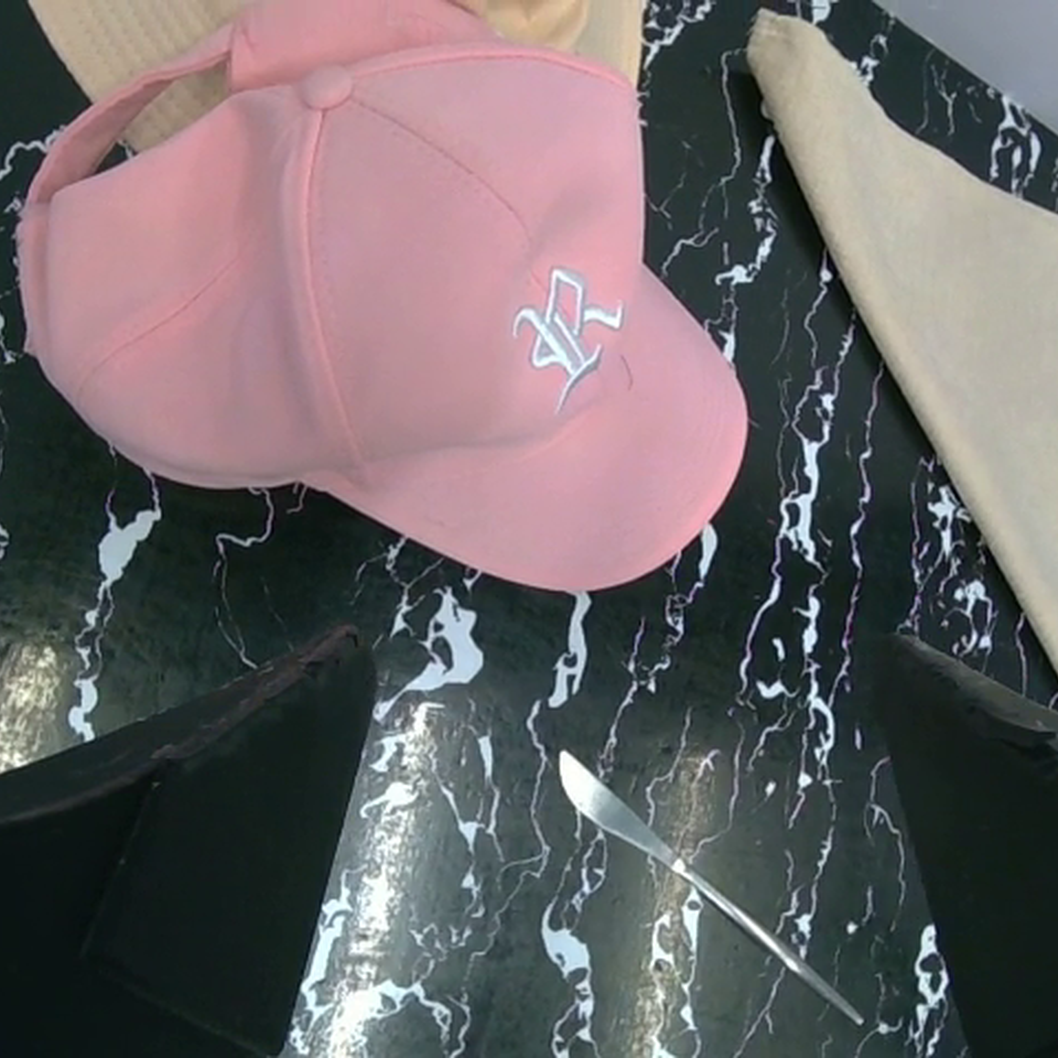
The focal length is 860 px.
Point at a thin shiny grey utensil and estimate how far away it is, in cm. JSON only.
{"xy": [585, 792], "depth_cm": 37.6}
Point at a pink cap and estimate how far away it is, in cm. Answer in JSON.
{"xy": [369, 287], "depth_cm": 24.3}
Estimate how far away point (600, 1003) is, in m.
0.372
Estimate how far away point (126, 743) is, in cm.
9.1
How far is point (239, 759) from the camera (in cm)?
9.6
